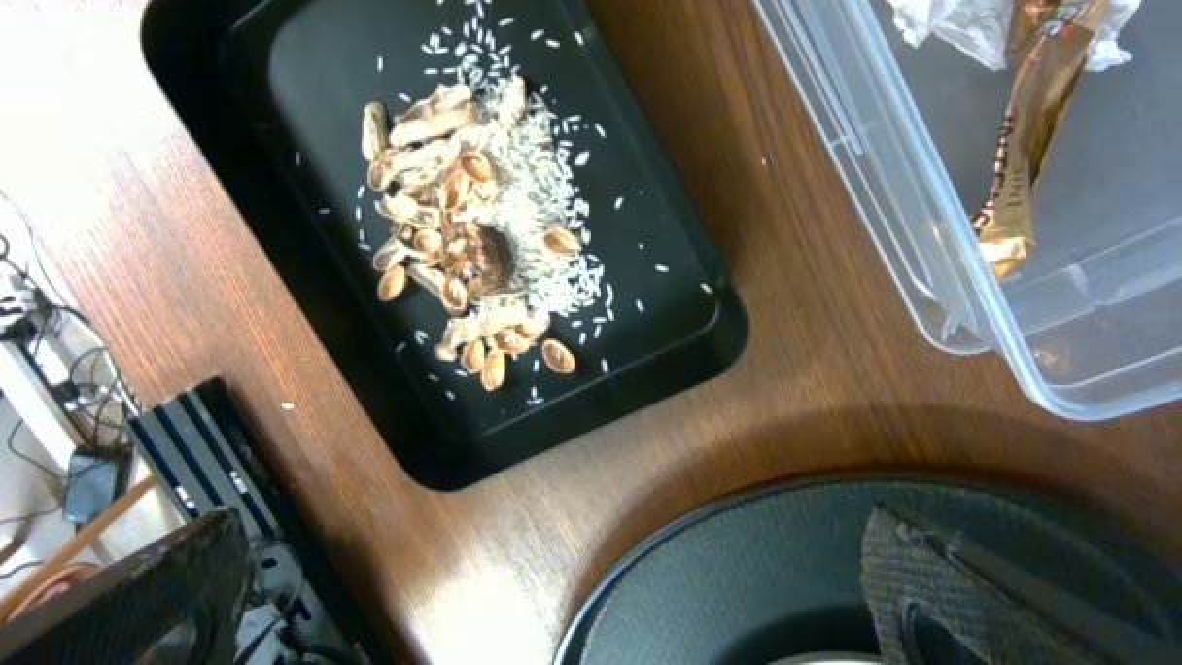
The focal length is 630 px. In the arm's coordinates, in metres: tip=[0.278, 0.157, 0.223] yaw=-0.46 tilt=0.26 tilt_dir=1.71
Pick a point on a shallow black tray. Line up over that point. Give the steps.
Shallow black tray: pixel (269, 39)
Where the gripper would land: (629, 275)
Offset right in the picture ≈ -0.182 m
Offset up in the picture ≈ 0.114 m
Picture right, in the arm's axes = (cos(yaw), sin(yaw)) = (cos(-0.46), sin(-0.46)) = (0.896, -0.444)
Picture up, in the arm's axes = (-sin(yaw), cos(yaw)) = (0.444, 0.896)
Move = offset right · picture right + offset up · picture up = -0.182 · (0.896, -0.444) + 0.114 · (0.444, 0.896) = (-0.112, 0.183) m
Goal = tip + move = (0.278, 0.157) + (-0.112, 0.183) = (0.166, 0.340) m
Length of the move = √((-0.112)² + 0.183²) = 0.215 m
Lined up to begin with (within 0.02 m)? 0.215 ≥ 0.02, so no
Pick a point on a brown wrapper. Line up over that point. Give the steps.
Brown wrapper: pixel (1037, 26)
Where the gripper would land: (629, 275)
Offset right in the picture ≈ 0.152 m
Offset up in the picture ≈ 0.106 m
Picture right, in the arm's axes = (cos(yaw), sin(yaw)) = (cos(-0.46), sin(-0.46)) = (0.896, -0.444)
Picture up, in the arm's axes = (-sin(yaw), cos(yaw)) = (0.444, 0.896)
Move = offset right · picture right + offset up · picture up = 0.152 · (0.896, -0.444) + 0.106 · (0.444, 0.896) = (0.183, 0.027) m
Goal = tip + move = (0.278, 0.157) + (0.183, 0.027) = (0.461, 0.184) m
Length of the move = √(0.183² + 0.027²) = 0.185 m
Lined up to begin with (within 0.02 m)? 0.185 ≥ 0.02, so no
